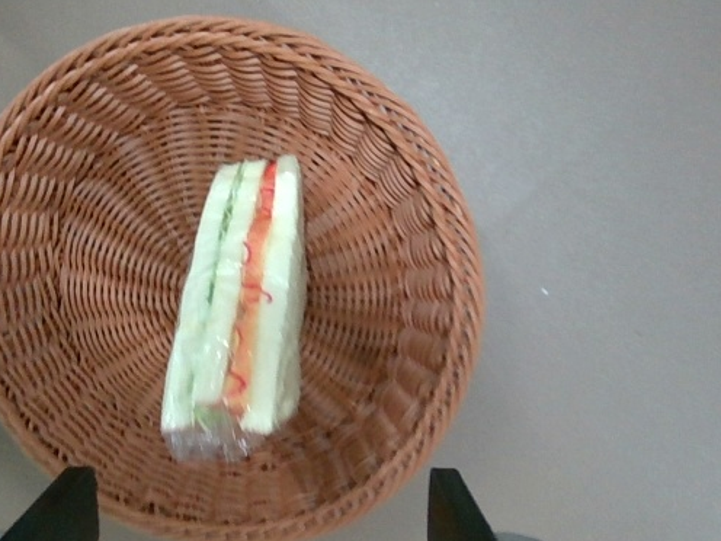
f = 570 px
Q1. Report the horizontal and vertical correction that brings the gripper in line with the basket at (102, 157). Answer in a sentence.
A1. Lining the jaws up with the basket requires a translation of 0.111 m to the left and 0.104 m up.

Q2. What's the planar correction from the current tool axis to the sandwich? Answer in a sentence.
A2. To center the sandwich on the tool axis, the gripper moves 0.019 m to the left and 0.031 m up.

Q3. Tell me whether the jaws would still fall short of the sandwich once pushed 0.07 m along their axis. Answer yes or no.
A3. Yes

